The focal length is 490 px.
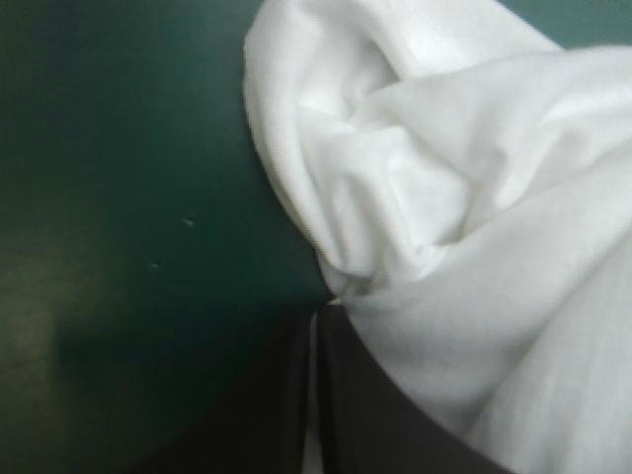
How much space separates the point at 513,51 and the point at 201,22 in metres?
0.074

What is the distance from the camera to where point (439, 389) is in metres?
0.116

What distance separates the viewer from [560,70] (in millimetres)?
109

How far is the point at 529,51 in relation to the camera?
0.117 m

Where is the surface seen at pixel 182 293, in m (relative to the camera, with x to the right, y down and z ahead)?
(-0.032, 0.020, 0.121)

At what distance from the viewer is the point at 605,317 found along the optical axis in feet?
0.361

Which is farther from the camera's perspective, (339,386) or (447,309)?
(447,309)

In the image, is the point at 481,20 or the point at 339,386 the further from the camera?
the point at 481,20

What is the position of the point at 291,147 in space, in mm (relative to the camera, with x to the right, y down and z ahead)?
(-5, -15, 110)

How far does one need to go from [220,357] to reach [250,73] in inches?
2.77

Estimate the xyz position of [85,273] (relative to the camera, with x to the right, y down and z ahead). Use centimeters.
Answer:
(-5.4, 1.4, 11.8)

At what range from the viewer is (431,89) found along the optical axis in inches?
4.30

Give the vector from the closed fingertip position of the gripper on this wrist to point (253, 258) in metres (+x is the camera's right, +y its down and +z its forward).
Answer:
(-0.016, -0.020, 0.003)

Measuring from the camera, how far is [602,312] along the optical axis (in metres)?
0.110

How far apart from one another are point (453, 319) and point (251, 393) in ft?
0.175

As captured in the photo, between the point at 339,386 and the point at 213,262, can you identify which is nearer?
the point at 339,386

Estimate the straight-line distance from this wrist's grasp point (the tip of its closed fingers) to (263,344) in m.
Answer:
0.015

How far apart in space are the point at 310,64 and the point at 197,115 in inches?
1.18

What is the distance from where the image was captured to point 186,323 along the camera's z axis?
12.1 cm

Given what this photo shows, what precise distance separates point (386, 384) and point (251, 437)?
0.086 feet

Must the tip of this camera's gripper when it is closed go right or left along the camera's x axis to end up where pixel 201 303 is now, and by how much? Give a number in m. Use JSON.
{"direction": "left", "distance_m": 0.029}

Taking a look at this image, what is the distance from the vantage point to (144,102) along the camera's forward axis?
0.117 meters

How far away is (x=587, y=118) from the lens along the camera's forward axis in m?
0.111

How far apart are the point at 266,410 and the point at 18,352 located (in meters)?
0.076

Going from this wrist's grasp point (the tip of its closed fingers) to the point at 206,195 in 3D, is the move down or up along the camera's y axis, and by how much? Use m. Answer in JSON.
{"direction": "up", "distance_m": 0.036}
